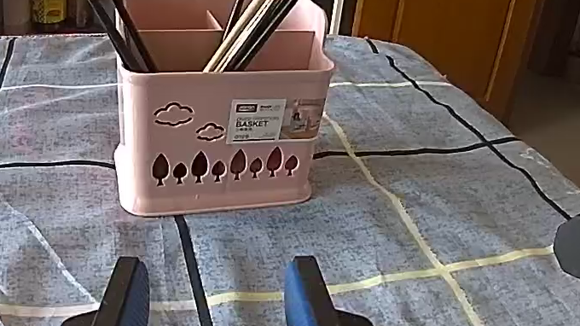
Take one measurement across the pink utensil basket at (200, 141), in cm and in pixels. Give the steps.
True size ~ 14.2 cm
Edges: (118, 99), (323, 107)
Size in the image = sqrt((323 - 118)**2 + (107 - 99)**2) = 205 px
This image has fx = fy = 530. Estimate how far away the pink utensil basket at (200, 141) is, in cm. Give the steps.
Distance = focal length * true size / size in the image = 530 * 14.2 / 205 = 36.7 cm
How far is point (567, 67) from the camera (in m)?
2.922
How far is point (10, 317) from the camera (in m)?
0.273
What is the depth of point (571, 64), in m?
2.910
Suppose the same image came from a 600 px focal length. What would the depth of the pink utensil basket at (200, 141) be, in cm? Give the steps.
Distance = focal length * true size / size in the image = 600 * 14.2 / 205 = 41.6 cm
